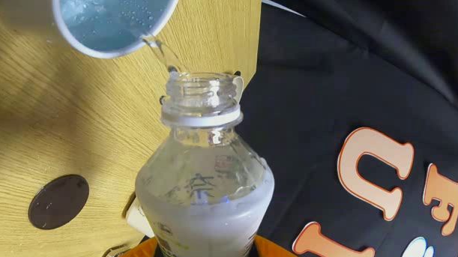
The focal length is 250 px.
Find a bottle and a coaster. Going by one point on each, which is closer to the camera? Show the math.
Bottle: pixel (205, 207), depth ≈ 8.1 cm
Coaster: pixel (59, 202), depth ≈ 26.1 cm
Compare the depths: 8.1 < 26.1
Closer to the camera: bottle
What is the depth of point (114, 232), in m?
0.521
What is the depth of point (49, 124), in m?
0.200
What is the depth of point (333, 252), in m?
0.590
